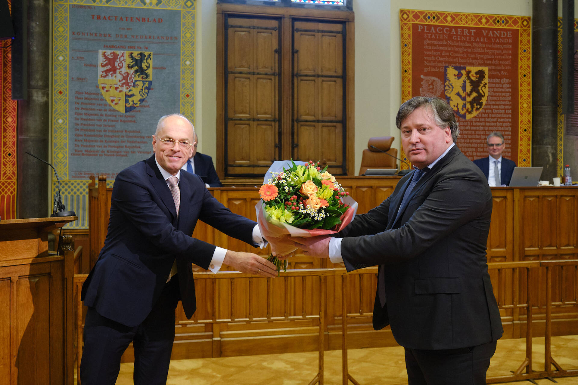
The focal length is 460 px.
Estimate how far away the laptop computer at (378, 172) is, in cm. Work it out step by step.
Edges: (364, 172), (396, 172)
True size ~ 35.6 cm
Size in the image = 396 - 364 = 32 px
Depth = focal length * true size / size in the image = 460 * 35.6 / 32 = 511.8 cm
